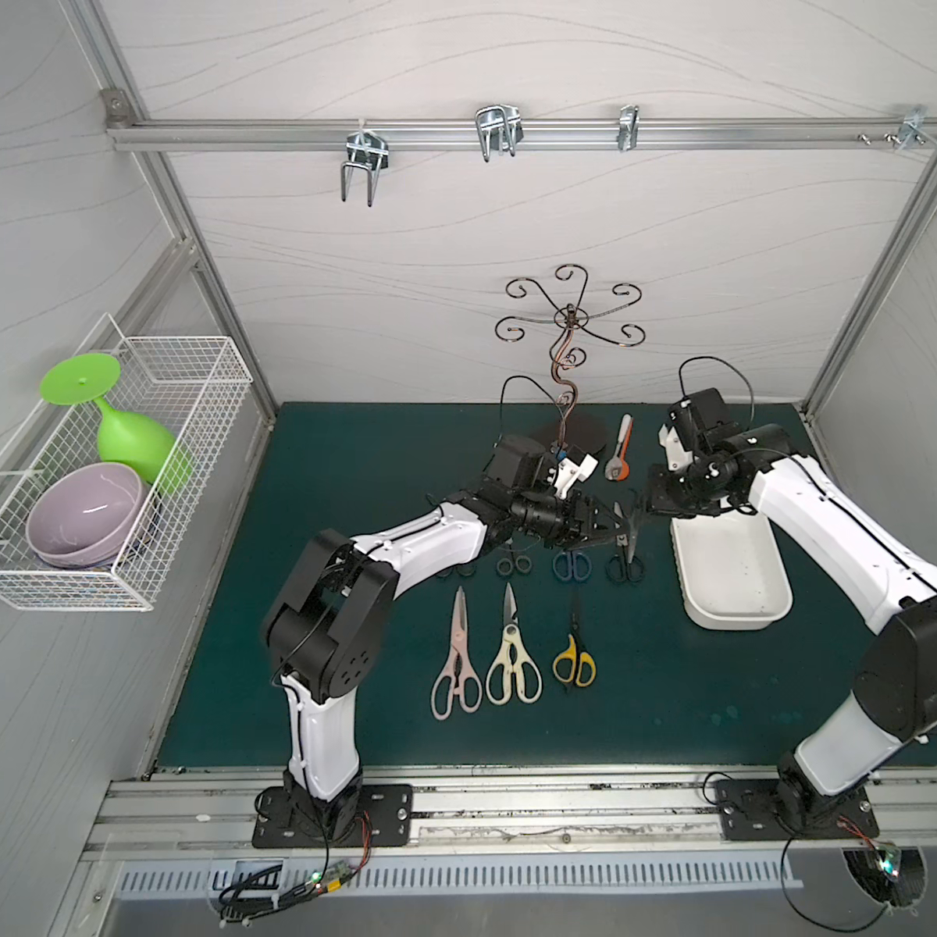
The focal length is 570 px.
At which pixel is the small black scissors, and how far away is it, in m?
(524, 564), 0.990 m
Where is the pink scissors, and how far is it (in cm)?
(462, 681), 86.3 cm
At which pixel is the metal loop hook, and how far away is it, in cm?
(500, 129), 78.2 cm
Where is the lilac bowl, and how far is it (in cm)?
(85, 518), 63.6 cm
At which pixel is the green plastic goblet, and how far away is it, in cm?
(165, 463), 62.7 cm
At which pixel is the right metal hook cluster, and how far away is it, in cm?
(913, 126), 77.5 cm
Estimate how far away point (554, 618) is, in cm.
93.3
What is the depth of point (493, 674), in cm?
87.2
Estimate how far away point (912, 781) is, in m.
0.794
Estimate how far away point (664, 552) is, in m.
1.003
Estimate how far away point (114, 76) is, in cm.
75.9
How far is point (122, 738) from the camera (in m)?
0.805
